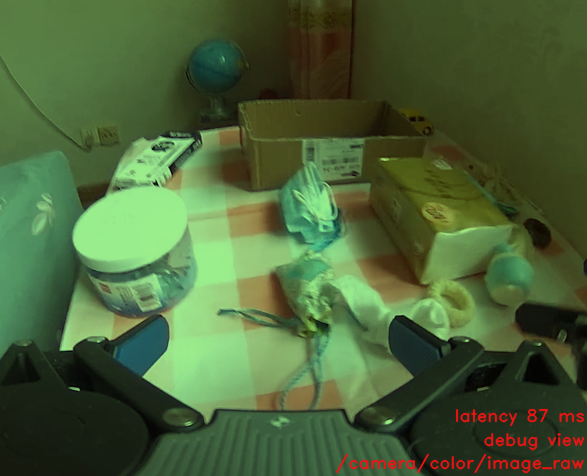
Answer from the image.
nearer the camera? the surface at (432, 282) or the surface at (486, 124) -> The surface at (432, 282)
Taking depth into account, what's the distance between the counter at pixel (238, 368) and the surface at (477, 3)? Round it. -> 24 in
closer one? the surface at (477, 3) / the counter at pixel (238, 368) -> The counter at pixel (238, 368)
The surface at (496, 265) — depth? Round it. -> 10 in
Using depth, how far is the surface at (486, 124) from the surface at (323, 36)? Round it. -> 22 in
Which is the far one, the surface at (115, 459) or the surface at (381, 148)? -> The surface at (381, 148)
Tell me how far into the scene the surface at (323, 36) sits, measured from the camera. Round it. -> 32 in
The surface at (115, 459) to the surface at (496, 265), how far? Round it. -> 12 in
